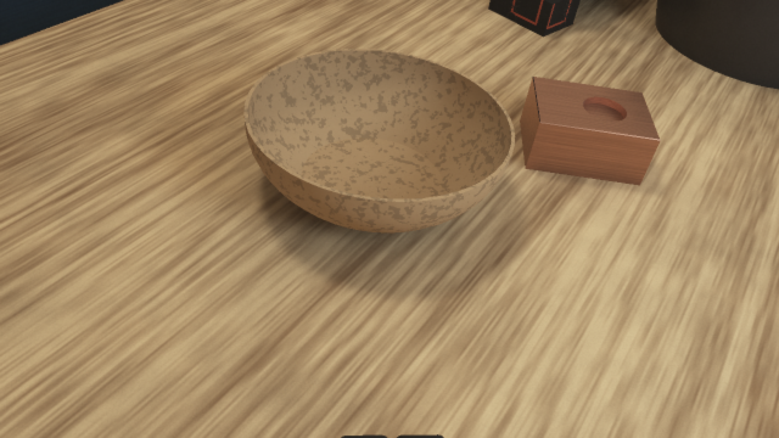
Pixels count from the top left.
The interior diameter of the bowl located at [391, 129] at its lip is 14 centimeters.
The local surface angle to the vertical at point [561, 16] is 0 degrees.
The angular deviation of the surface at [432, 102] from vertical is 32 degrees.
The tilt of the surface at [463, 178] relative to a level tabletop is 40 degrees.
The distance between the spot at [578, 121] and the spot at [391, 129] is 11 centimeters.
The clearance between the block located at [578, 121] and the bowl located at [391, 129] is 3 centimeters.
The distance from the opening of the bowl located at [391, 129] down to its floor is 4 centimeters.
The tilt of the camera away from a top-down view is 49 degrees.
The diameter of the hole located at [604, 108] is 3 centimeters.
